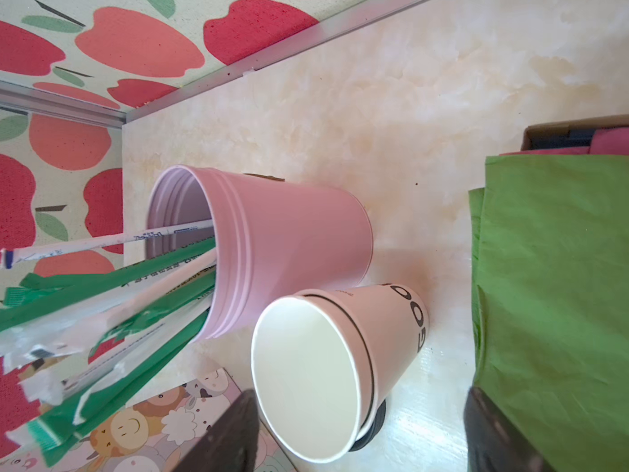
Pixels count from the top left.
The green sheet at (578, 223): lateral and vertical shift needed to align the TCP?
119 mm to the right, then 18 mm up

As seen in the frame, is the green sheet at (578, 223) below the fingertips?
No

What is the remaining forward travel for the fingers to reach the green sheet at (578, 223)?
Around 84 mm

